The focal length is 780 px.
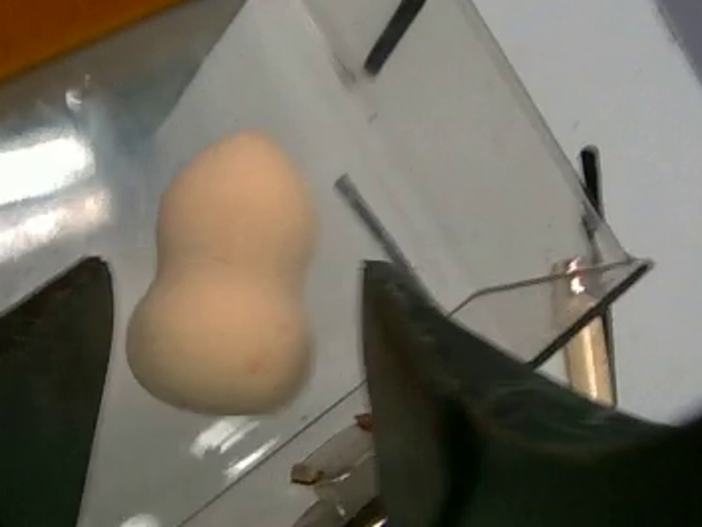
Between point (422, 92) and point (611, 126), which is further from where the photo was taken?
point (611, 126)

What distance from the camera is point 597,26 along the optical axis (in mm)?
539

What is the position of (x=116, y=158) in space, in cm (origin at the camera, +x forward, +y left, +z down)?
(36.5, 11.3, -5.1)

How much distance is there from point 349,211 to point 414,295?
0.30 m

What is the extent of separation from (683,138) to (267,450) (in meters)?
0.36

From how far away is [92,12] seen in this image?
201mm

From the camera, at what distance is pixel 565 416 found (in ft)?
0.26

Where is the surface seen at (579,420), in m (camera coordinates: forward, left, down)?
(0.078, -0.021, 0.015)

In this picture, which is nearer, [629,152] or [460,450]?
[460,450]

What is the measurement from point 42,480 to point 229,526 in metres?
0.27

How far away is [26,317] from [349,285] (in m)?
0.31

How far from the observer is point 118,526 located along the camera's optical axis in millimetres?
335

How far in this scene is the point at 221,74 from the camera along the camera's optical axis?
1.319ft

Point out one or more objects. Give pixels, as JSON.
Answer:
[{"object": "clear drawer", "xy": [498, 223]}, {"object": "peach sponge", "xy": [223, 283]}]

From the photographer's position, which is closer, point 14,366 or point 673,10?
point 14,366

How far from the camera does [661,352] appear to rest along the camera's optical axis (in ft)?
1.63

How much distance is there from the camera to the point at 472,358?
0.322 ft

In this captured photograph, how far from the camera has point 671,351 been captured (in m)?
0.50
